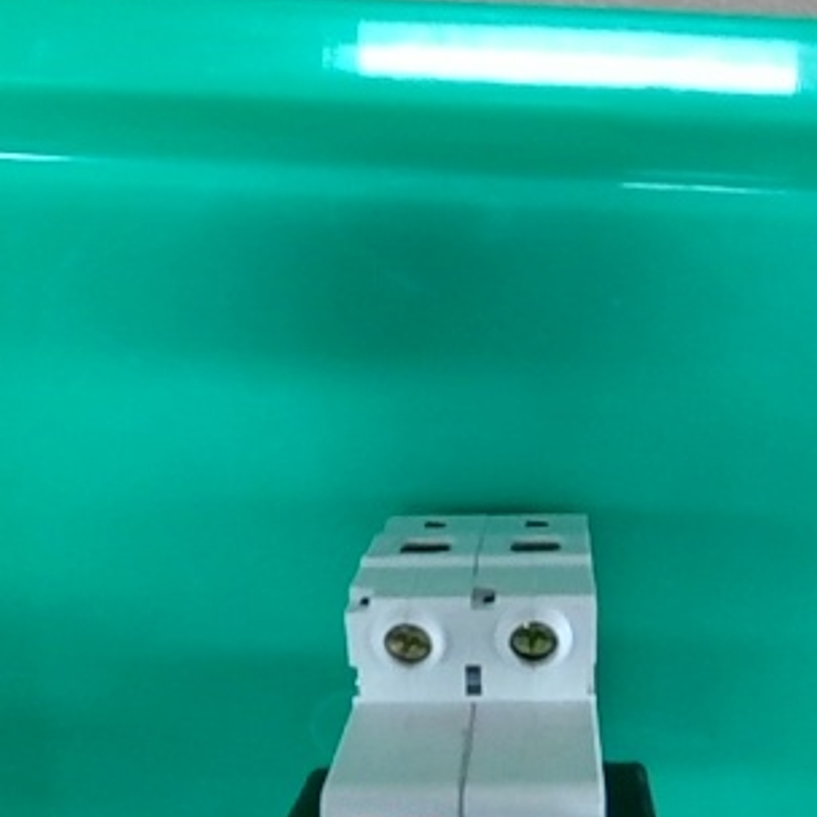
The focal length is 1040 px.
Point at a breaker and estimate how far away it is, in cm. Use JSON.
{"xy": [463, 794], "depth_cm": 13.6}
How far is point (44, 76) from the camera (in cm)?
15.4
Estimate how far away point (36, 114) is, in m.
0.17
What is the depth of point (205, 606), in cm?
20.3
